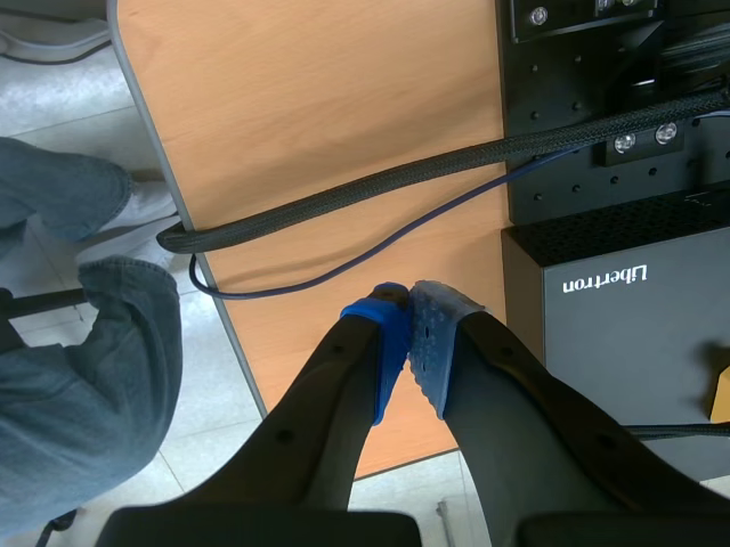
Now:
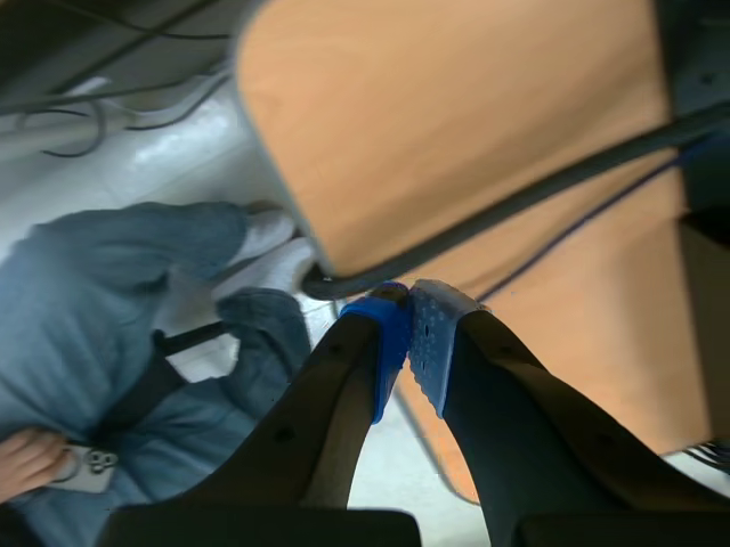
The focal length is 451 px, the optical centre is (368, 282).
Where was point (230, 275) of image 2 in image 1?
[103, 240]
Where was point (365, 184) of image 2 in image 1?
[235, 143]
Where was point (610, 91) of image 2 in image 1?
[461, 107]
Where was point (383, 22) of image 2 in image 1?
out of view
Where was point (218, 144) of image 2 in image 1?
[112, 99]
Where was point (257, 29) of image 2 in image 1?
out of view
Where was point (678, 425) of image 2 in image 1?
hidden
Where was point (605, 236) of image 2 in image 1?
[445, 235]
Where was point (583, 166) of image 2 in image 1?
[427, 164]
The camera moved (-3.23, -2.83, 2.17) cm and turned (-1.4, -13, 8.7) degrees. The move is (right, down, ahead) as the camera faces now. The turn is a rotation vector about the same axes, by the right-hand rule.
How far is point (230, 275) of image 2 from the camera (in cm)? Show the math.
In image 1: (103, 240)
Lens distortion: small
Without the rotation = (103, 240) rotated by (1.4, 13, -8.7) degrees = (222, 263)
Parallax in y = 263 - 275 = -12 px
Pixels from centre = 263 - 282 = -19 px
Depth = (focal length * move down - pixels from centre * move ahead) / parallax = (451 * (-2.83) - (-19) * 2.17) / (-12) = (-1276.33 - (-41.23)) / (-12) = -1235.1 / (-12) = 102.9 cm
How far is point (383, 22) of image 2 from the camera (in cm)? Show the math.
In image 1: out of view, so can't triangulate
Depth: about 25.4 cm
